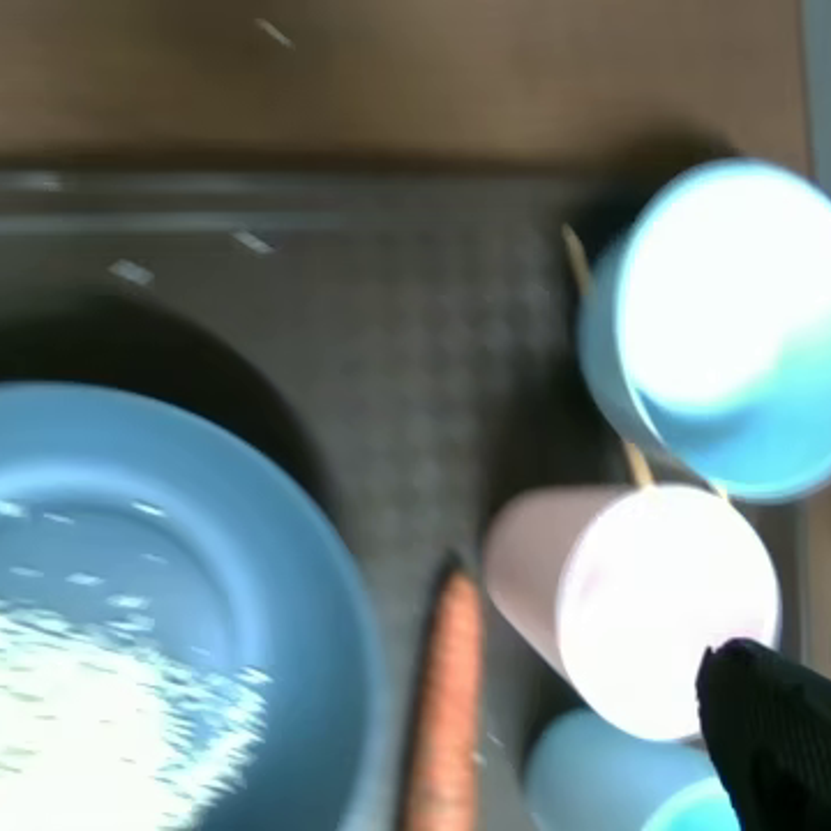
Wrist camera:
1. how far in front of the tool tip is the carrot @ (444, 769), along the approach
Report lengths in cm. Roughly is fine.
Around 12 cm.
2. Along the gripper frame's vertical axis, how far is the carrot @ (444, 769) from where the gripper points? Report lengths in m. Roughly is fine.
Down by 0.17 m.
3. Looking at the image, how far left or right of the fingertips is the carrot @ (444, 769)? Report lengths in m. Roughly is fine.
Right by 0.04 m.
